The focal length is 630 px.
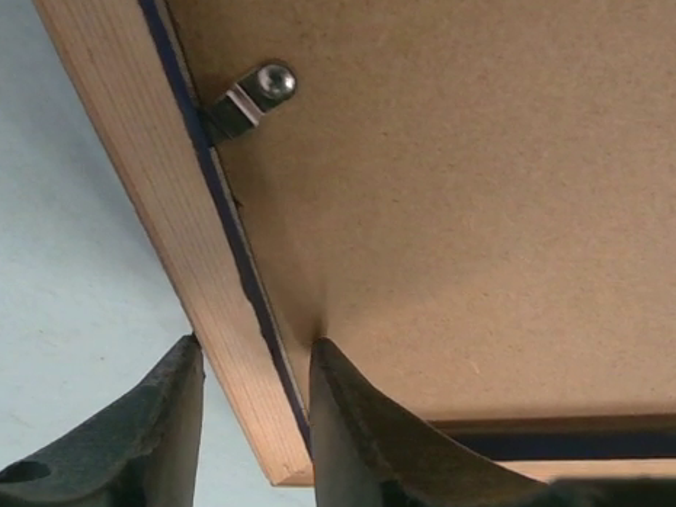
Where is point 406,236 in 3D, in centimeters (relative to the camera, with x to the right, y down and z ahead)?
(1.3, -0.3, 12.6)

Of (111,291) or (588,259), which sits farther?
(111,291)

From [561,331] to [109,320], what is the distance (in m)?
0.111

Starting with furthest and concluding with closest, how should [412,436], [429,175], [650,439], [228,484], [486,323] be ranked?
[228,484]
[650,439]
[486,323]
[429,175]
[412,436]

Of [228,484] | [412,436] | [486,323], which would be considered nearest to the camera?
[412,436]

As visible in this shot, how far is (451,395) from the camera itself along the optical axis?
16.0 centimetres

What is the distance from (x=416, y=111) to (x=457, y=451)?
5.5 centimetres

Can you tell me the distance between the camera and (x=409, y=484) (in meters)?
0.070

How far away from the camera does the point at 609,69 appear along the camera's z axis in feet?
0.338

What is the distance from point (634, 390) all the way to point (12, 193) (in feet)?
0.499

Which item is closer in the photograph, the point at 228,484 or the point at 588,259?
the point at 588,259

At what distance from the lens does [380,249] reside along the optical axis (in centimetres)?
12.8

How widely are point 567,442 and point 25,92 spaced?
0.151 meters

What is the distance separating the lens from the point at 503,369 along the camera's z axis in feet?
0.502

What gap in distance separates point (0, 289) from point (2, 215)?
0.028m

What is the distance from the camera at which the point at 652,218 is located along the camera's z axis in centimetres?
12.3

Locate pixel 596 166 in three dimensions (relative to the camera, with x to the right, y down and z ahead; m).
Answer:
(0.044, -0.015, 0.115)

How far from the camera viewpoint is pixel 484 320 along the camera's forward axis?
0.465 ft

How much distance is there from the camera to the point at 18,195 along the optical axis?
0.133m

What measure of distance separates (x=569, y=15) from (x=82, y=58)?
7.2 cm

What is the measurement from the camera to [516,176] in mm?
116

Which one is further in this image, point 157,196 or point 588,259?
point 588,259

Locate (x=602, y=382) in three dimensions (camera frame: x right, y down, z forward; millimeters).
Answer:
(62, 31, 155)
